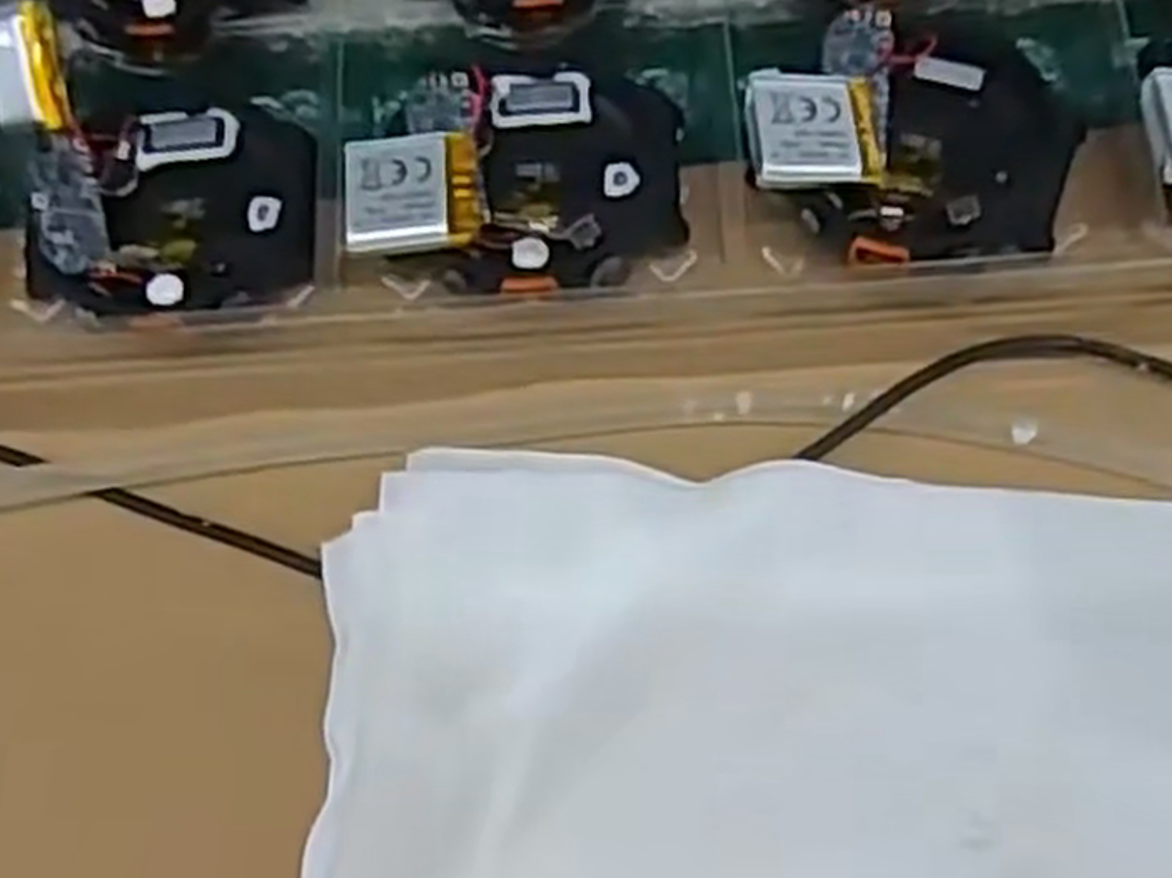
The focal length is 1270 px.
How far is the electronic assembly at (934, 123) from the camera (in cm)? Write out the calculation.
Opposite edges: (768, 192), (1066, 190)
Physical span ≈ 5.3 cm
Span in pixels = √((1066 − 768)² + (192 − 190)²) = 298 px
Depth = focal length × physical span ÷ span in pixels = 1270 × 5.3 ÷ 298 = 22.6 cm
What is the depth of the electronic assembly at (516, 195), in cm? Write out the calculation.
Opposite edges: (342, 193), (680, 171)
Physical span ≈ 6.1 cm
Span in pixels = √((680 − 342)² + (193 − 171)²) = 339 px
Depth = focal length × physical span ÷ span in pixels = 1270 × 6.1 ÷ 339 = 22.9 cm
